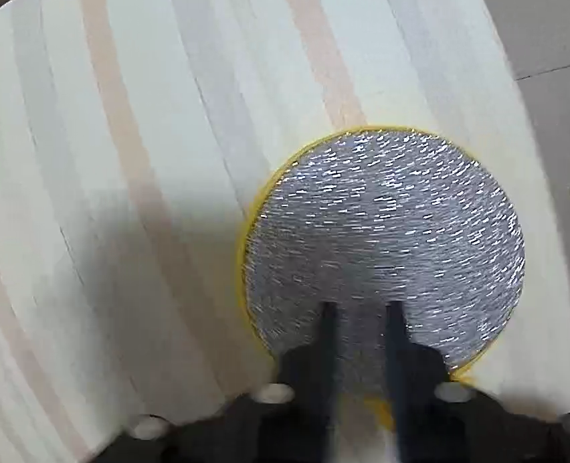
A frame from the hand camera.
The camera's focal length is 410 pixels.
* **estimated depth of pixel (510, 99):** 14.7 cm
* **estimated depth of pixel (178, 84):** 14.6 cm
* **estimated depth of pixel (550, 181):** 85.6 cm
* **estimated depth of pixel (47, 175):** 14.9 cm
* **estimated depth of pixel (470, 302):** 13.2 cm
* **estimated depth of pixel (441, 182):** 13.0 cm
